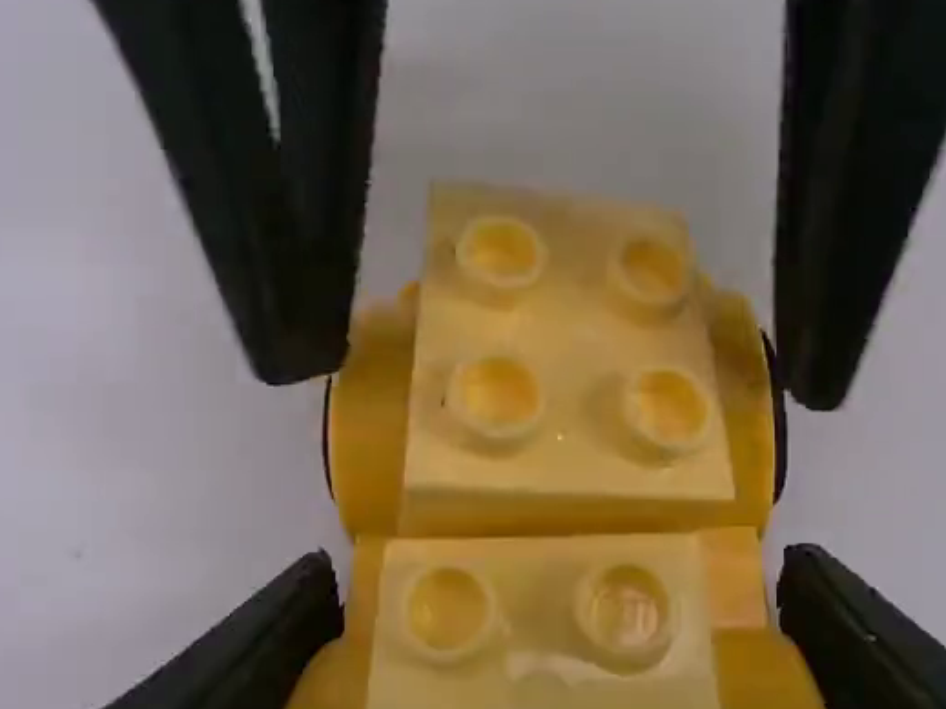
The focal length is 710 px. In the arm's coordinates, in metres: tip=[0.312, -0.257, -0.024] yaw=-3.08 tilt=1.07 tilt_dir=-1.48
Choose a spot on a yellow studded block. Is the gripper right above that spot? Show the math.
Yellow studded block: pixel (565, 407)
Spot straight below the gripper: (562, 589)
Error right in the picture ≈ 0.003 m
Error up in the picture ≈ 0.009 m
Picture right, in the arm's axes = (cos(yaw), sin(yaw)) = (cos(-3.08), sin(-3.08)) = (-0.998, -0.062)
Picture up, in the arm's axes = (-sin(yaw), cos(yaw)) = (0.062, -0.998)
Move = error right * picture right + error up * picture up = 0.003 * (-0.998, -0.062) + 0.009 * (0.062, -0.998) = (-0.002, -0.009) m
New position = tip + move = (0.312, -0.257) + (-0.002, -0.009) = (0.310, -0.266) m
Length of the move = sqrt((-0.002)^2 + (-0.009)^2) = 0.009 m
Lined up (within 0.02 m)? 0.009 < 0.02, so yes
